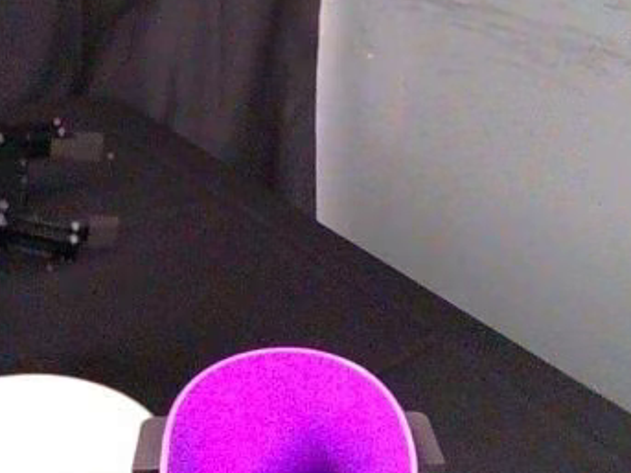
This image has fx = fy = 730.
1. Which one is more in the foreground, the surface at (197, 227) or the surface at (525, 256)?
The surface at (197, 227).
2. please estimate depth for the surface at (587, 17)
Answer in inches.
28.6 inches.
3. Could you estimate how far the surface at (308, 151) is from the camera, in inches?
37.2 inches.
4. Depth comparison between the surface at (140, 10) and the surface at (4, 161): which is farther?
The surface at (140, 10).
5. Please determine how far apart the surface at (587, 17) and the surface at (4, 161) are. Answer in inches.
22.6 inches.
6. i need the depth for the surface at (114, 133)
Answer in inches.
31.6 inches.
